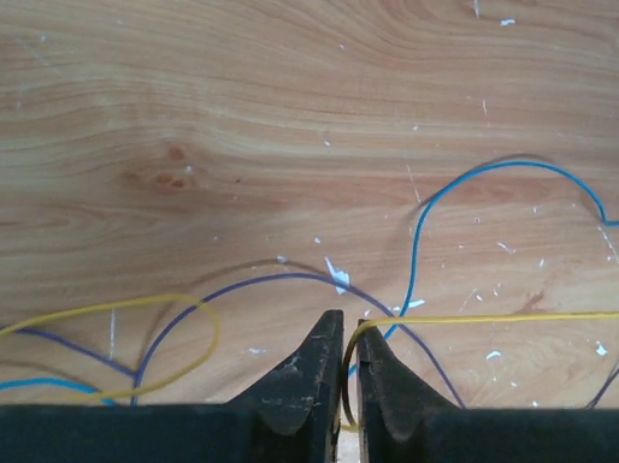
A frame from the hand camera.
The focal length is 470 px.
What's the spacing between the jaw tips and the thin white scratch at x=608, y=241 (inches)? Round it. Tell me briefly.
The thin white scratch at x=608, y=241 sits 8 inches from the gripper's fingertips.
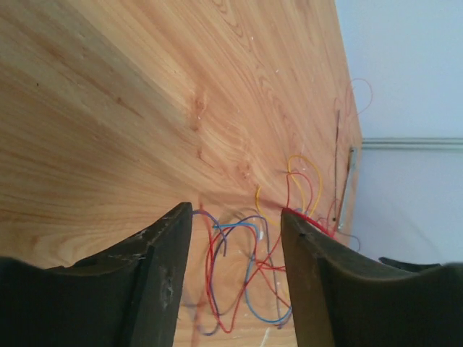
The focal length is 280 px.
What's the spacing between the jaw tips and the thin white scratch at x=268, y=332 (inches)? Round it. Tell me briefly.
The thin white scratch at x=268, y=332 sits 11 inches from the gripper's fingertips.
